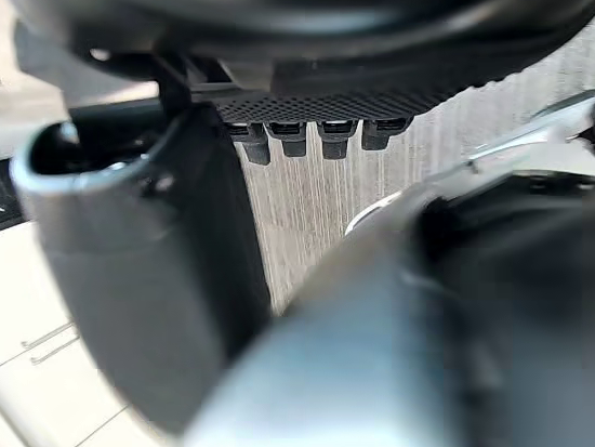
Camera-wise, the spot at pixel [35, 54] or the spot at pixel [264, 357], which is closer? Answer in JSON.
Answer:
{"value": "spot at pixel [35, 54]"}
Which is farther out, the spot at pixel [345, 33] or the spot at pixel [483, 297]? Answer in JSON.
Answer:
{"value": "spot at pixel [483, 297]"}
What is the true 3D distance from the spot at pixel [335, 42] to the spot at pixel [35, 54] (cm)? Round it. Answer in JSON.
Answer:
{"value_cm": 4}
